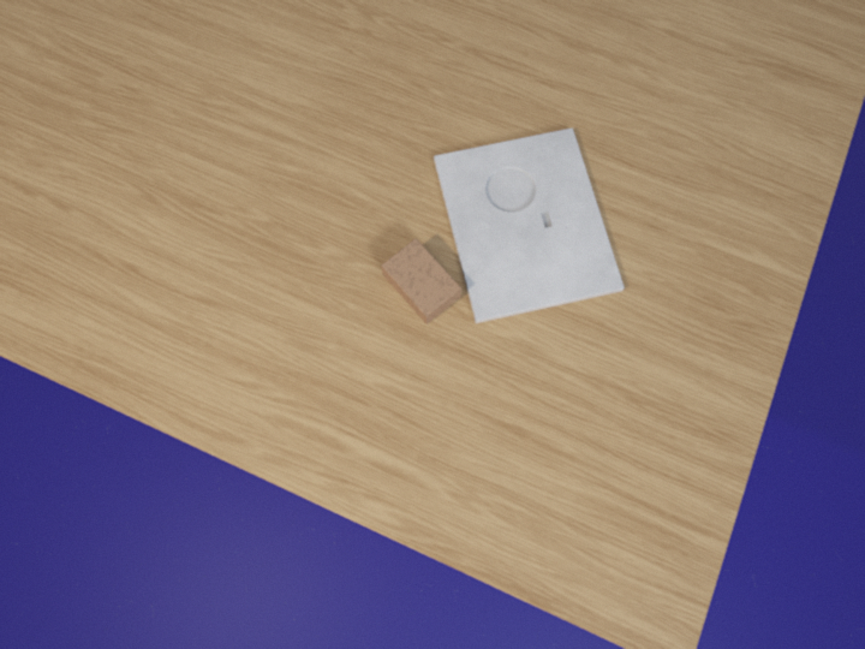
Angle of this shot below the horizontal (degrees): 74
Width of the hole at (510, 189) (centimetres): 5.2
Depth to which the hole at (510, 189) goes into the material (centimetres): 0.5
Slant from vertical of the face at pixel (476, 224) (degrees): 90
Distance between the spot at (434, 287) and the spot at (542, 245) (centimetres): 12.1
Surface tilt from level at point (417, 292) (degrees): 1
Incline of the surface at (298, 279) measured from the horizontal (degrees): 0
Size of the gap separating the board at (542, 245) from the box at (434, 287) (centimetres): 0.9
